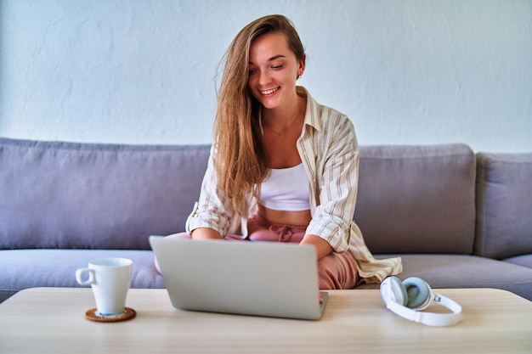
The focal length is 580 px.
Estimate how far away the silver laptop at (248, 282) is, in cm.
104.0
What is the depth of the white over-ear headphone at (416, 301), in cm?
112.0
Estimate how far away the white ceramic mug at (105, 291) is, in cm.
104.8
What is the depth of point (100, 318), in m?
1.05
